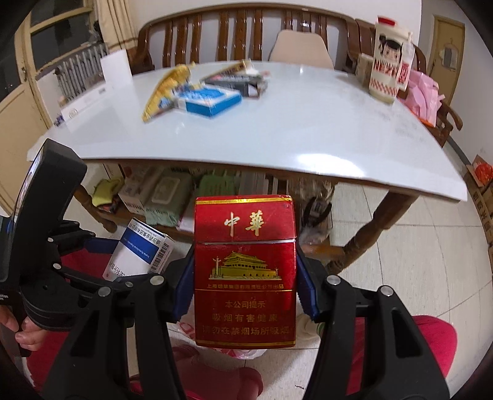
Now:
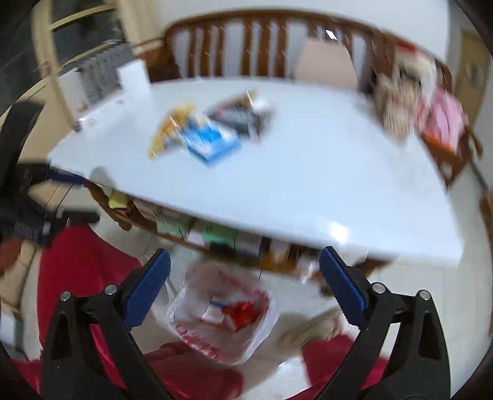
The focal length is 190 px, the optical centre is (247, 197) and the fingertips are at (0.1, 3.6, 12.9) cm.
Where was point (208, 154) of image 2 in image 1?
[211, 105]
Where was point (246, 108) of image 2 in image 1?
[241, 74]
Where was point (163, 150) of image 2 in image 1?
[158, 114]
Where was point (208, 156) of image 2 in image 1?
[212, 107]
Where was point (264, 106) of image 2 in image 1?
[257, 73]
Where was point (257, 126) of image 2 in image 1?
[255, 85]
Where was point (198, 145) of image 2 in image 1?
[199, 100]
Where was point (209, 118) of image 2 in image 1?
[204, 82]
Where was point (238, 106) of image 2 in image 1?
[233, 72]
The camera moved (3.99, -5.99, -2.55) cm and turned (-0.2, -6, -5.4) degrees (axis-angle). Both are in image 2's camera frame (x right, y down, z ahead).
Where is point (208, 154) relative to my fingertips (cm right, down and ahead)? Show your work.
In image 1: (211, 105)
Lens distortion: too large to triangulate
Depth ≈ 23.9 cm
Right of the camera ≈ -5.0 cm
Down from the camera ≈ -5.6 cm
Offset = (right, down, depth) - fingertips = (-5.0, -5.6, 23.9) - (0.1, 3.6, 12.9) = (-5.1, -9.2, 11.0) cm
Between the fingers? no
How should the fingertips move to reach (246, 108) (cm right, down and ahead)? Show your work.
In image 1: (241, 74)
Lens distortion: too large to triangulate
Depth ≈ 30.2 cm
Right of the camera ≈ -0.2 cm
Down from the camera ≈ -15.4 cm
Offset = (right, down, depth) - fingertips = (-0.2, -15.4, 30.2) - (0.1, 3.6, 12.9) = (-0.3, -19.0, 17.3) cm
Between the fingers? no
